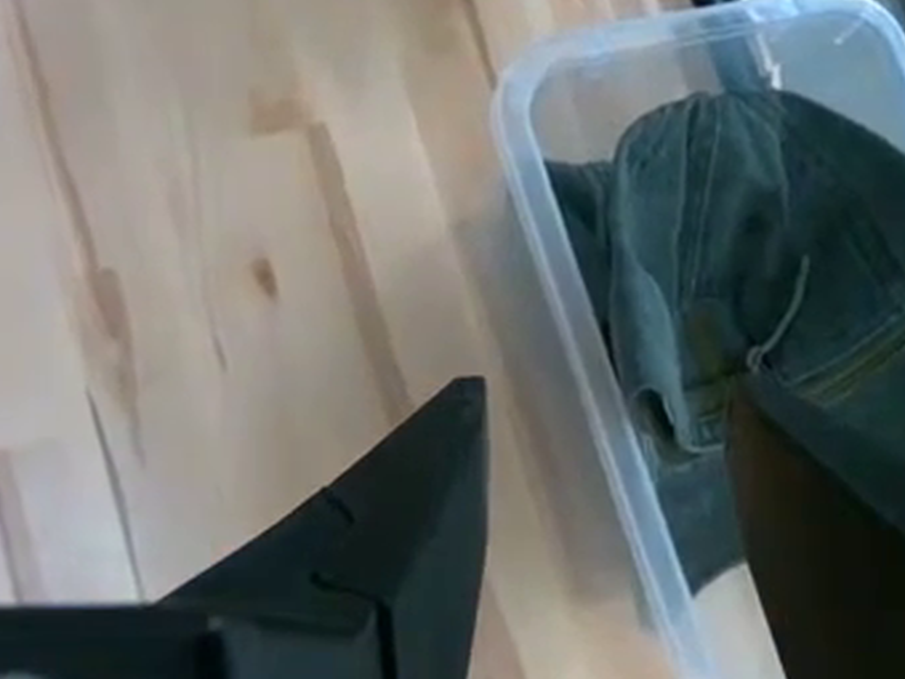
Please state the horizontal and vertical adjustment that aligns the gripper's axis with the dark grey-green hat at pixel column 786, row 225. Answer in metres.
Right: 0.094 m, down: 0.052 m
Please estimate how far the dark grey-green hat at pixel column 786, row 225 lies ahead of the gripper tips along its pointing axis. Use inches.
10.3 in
